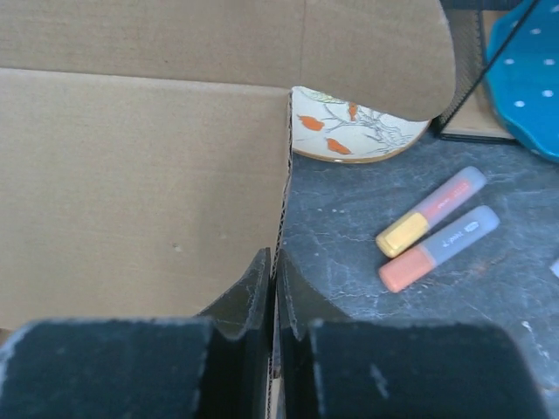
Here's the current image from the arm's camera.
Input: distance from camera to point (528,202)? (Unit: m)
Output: Around 0.311 m.
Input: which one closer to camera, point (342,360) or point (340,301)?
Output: Point (342,360) is nearer the lens.
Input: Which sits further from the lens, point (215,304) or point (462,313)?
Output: Probably point (462,313).
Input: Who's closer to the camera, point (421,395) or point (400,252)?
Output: Pretty sure it's point (421,395).
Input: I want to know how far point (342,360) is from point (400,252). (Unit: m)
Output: About 0.283 m.
